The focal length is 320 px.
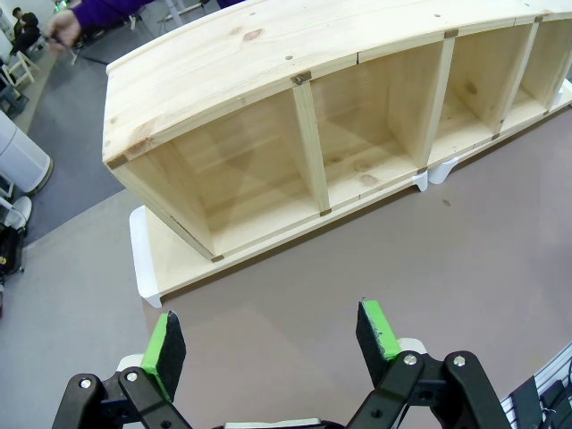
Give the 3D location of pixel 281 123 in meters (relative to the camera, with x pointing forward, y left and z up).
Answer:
(0.451, 0.005, 0.137)

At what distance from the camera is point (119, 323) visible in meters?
1.082

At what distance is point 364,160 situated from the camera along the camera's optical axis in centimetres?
54.5

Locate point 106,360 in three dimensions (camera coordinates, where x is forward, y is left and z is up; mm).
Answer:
(1014, 678, -536)

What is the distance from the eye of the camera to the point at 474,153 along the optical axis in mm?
543

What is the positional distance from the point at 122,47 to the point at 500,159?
9.379ft

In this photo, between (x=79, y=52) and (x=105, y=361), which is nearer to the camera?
(x=105, y=361)

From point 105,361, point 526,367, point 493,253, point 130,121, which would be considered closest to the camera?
point 130,121

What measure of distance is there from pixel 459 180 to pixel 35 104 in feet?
11.104

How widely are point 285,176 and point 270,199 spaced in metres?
0.052

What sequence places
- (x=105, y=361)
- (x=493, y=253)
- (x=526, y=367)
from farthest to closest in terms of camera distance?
(x=105, y=361)
(x=493, y=253)
(x=526, y=367)

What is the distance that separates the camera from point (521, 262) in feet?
1.532

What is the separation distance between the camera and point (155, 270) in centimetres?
55.4

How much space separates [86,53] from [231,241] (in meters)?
3.228

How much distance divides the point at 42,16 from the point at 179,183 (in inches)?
168.68

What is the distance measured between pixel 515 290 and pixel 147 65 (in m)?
0.663

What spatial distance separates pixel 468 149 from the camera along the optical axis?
1.720ft

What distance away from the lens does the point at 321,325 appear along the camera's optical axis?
1.640ft

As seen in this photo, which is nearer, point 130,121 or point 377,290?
point 130,121

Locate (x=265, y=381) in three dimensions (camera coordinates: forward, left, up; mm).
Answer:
(474, 32, -259)

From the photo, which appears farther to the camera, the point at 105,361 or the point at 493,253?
the point at 105,361

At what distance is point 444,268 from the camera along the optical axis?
1.633 feet

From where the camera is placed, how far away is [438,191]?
56.4 cm
